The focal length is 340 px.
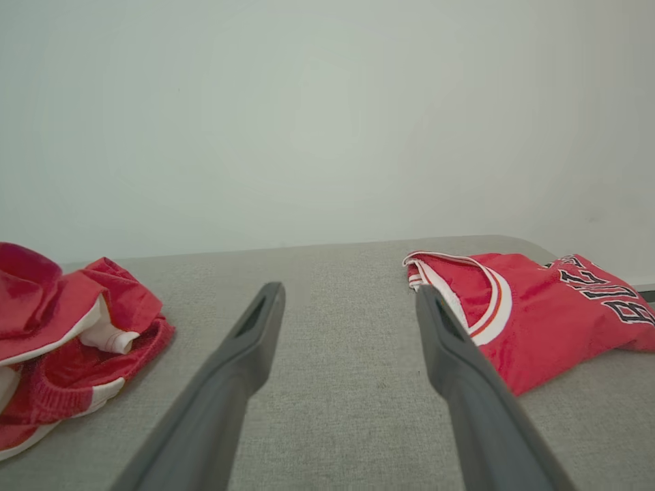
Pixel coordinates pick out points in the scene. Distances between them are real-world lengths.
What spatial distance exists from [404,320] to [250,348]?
0.777ft

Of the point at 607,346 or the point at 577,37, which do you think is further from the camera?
the point at 577,37

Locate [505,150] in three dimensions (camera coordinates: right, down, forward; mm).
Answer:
(365, -195, 660)

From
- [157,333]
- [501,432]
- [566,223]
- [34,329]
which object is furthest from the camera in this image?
[566,223]

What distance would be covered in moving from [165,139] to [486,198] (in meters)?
0.670

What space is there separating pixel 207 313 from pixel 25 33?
2.254 feet

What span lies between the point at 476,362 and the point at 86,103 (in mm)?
824

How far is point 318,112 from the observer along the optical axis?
649 millimetres

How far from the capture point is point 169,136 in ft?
2.225

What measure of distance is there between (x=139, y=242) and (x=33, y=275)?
1.863ft

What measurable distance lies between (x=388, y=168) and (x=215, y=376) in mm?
655

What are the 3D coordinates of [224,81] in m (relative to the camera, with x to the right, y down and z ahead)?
(-0.192, -0.305, 0.635)

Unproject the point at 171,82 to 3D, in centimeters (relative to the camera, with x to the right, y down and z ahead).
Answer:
(-29.0, -30.3, 64.0)

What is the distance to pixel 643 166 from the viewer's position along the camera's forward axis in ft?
2.168

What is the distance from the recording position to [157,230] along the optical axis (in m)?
0.755

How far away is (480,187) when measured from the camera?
27.30 inches

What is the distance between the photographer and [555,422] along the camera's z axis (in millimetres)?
204

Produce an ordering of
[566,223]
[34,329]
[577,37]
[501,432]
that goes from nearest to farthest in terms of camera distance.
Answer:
1. [501,432]
2. [34,329]
3. [577,37]
4. [566,223]

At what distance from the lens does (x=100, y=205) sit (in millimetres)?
739

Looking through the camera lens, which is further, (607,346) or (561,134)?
(561,134)

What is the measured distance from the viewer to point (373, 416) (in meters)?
0.217

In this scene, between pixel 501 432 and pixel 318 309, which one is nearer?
pixel 501 432

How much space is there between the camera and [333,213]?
727mm
